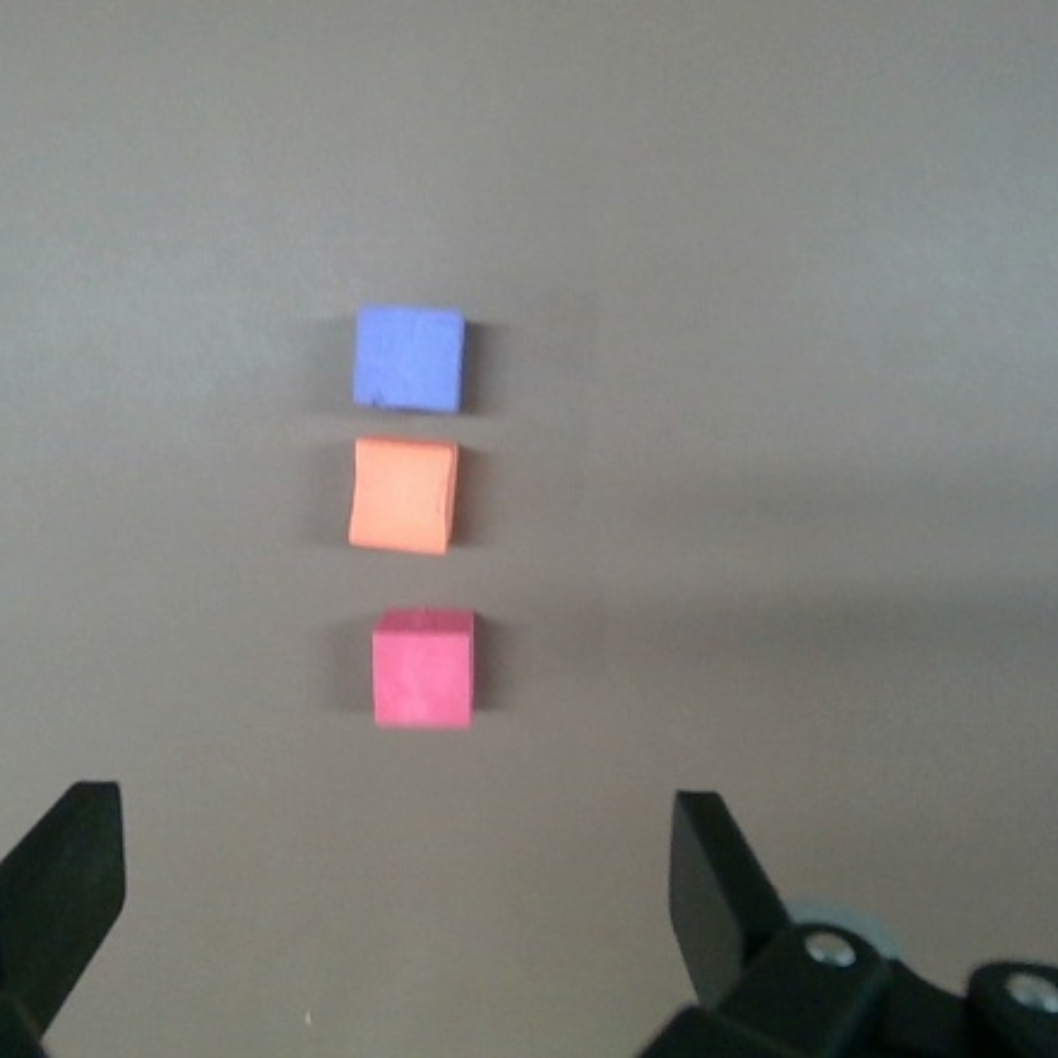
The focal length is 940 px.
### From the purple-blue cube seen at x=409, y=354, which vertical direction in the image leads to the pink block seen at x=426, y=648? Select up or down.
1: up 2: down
2

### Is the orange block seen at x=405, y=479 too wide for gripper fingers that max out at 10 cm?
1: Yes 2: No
2

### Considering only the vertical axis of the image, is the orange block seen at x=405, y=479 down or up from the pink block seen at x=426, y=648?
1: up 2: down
1

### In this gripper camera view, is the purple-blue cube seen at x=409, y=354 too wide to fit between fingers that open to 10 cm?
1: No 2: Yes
1

